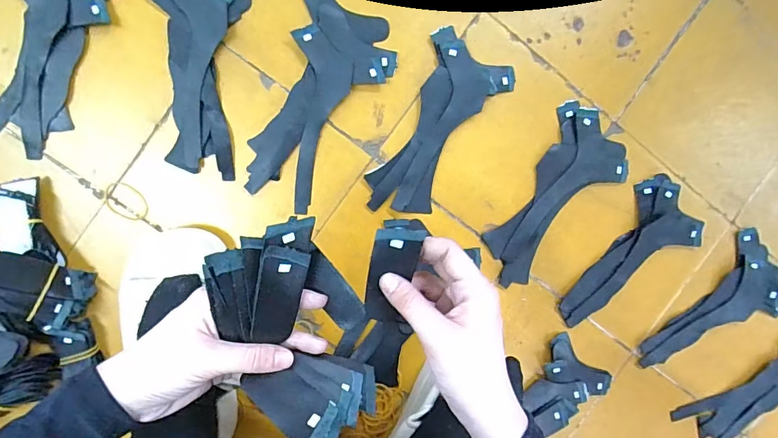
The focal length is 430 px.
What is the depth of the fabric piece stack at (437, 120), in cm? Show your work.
Edge pixels: (474, 58), (371, 210)
True size ≈ 20.3 cm
Size in the image = √((474 − 371)² + (210 − 58)²) = 184 px
Depth = focal length × true size / size in the image = 430 × 20.3 / 184 = 47.4 cm
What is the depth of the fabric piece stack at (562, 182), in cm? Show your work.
Edge pixels: (599, 111), (497, 282)
True size ≈ 23.0 cm
Size in the image = √((599 − 497)² + (282 − 111)²) = 199 px
Depth = focal length × true size / size in the image = 430 × 23.0 / 199 = 49.7 cm
